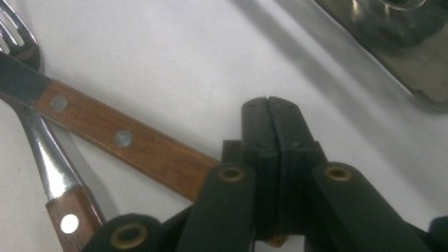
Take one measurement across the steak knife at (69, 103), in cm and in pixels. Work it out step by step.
Physical span ≈ 1.3 cm
Opposite edges: (59, 124), (76, 91)
Apparent span = √((76 − 59)² + (124 − 91)²) = 37 px
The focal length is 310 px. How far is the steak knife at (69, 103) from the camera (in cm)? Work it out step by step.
Distance = focal length × physical span / apparent span = 310 × 1.3 / 37 = 10.9 cm
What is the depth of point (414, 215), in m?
0.102
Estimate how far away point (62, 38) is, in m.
0.127
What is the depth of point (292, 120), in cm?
8.5
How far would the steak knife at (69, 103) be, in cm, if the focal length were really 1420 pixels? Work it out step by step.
Distance = focal length × physical span / apparent span = 1420 × 1.3 / 37 = 49.9 cm
